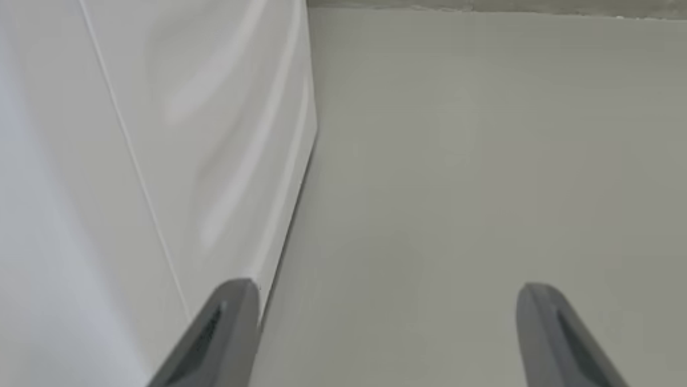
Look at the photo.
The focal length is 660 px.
Q: Pixel (216, 88) and pixel (48, 358): which is further from the camera? Tell me briefly.
A: pixel (216, 88)
Q: Pixel (12, 3) and pixel (109, 365): which is further from the camera? Tell me briefly.
A: pixel (109, 365)
Q: Pixel (136, 294) and pixel (609, 124): which is further from the camera? Tell me briefly.
A: pixel (609, 124)
